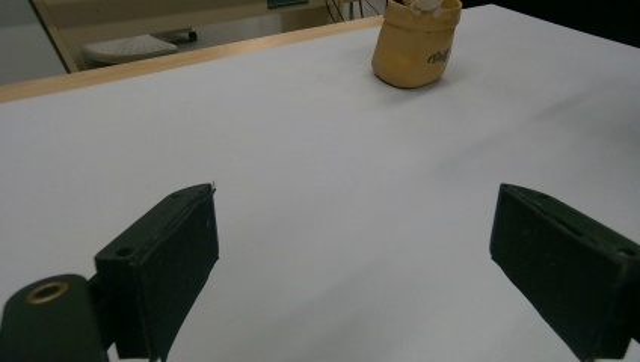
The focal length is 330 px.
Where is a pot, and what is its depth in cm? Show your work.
Position in the image: (415, 44)
Edges: (381, 31), (451, 50)
Apparent size = √((451 − 381)² + (50 − 31)²) = 73 px
Real size ≈ 7.5 cm
Depth = focal length × real size / apparent size = 330 × 7.5 / 73 = 33.9 cm
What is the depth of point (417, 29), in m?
0.31
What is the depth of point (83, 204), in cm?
21.8
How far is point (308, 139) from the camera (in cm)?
27.9
